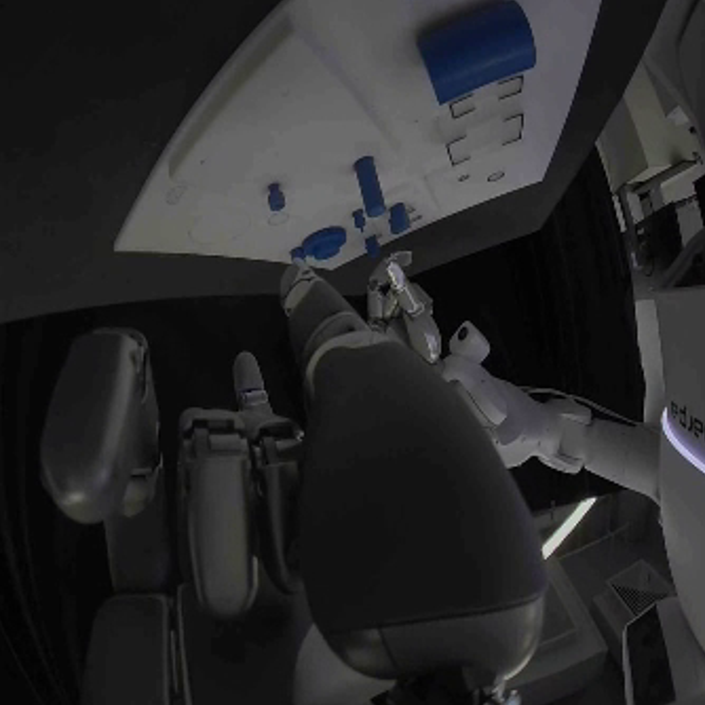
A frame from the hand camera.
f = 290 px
Query: Where along the depth axis is pixel (298, 68), counting from the camera?
A) 82 mm B) 117 mm
Result: B)
Query: Please identify which of pixel (334, 93) and pixel (414, 106) is nearest the camera.
A) pixel (414, 106) B) pixel (334, 93)
Result: B)
Query: How much distance separates the camera from the board at (269, 140)?
A) 91 mm B) 159 mm
Result: B)
Query: Give me the direct distance from pixel (129, 193) to pixel (364, 100).
A) 29 mm B) 98 mm C) 53 mm D) 180 mm
Result: D)
